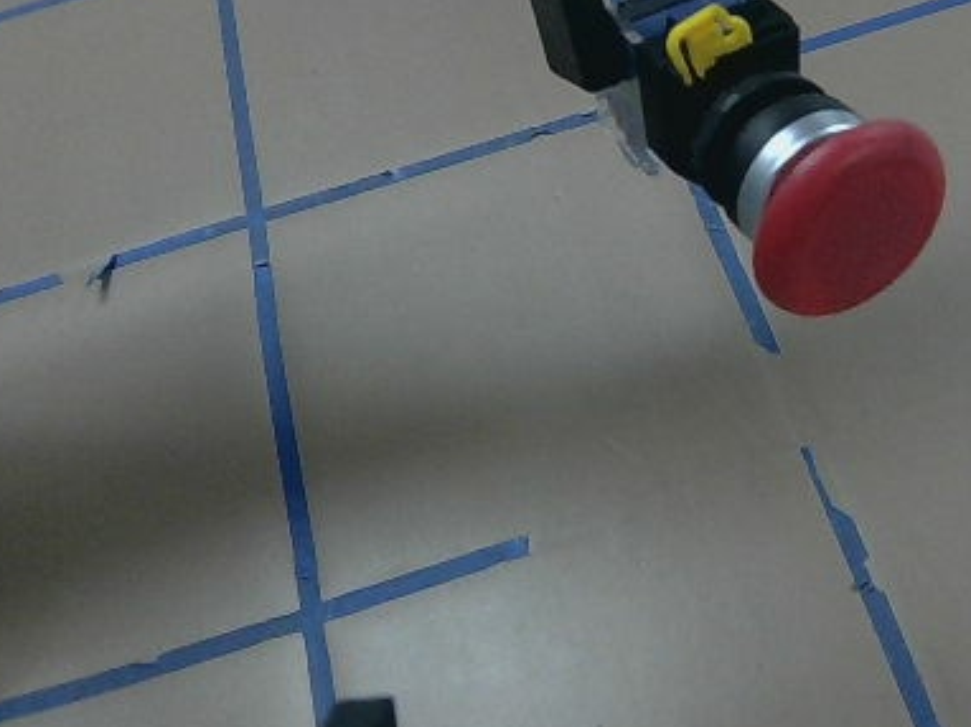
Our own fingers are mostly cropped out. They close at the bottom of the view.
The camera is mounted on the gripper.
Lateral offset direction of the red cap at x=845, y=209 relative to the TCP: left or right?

Right

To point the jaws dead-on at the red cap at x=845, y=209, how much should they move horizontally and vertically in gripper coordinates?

Right 2.4 centimetres; up 6.8 centimetres

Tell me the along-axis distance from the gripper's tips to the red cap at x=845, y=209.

7.8 centimetres

